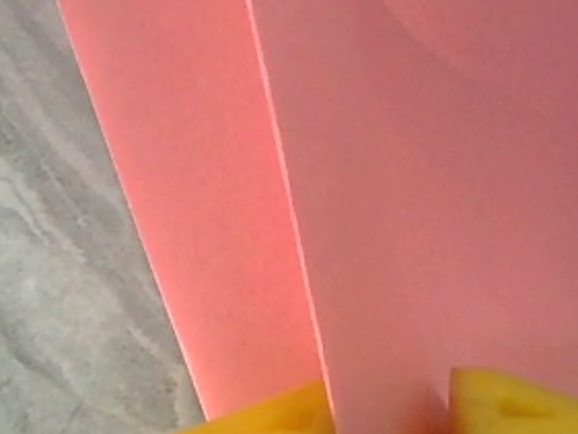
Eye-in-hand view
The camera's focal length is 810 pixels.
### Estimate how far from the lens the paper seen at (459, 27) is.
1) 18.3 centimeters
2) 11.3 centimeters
2

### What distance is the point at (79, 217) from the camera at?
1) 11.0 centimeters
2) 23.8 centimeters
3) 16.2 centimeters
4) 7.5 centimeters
1

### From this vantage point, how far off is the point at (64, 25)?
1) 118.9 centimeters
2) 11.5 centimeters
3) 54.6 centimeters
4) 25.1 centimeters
2

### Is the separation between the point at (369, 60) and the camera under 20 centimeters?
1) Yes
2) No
1

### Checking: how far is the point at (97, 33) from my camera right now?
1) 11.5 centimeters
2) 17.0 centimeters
1

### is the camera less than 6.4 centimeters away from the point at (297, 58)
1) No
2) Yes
1

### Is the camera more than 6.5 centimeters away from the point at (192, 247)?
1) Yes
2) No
1

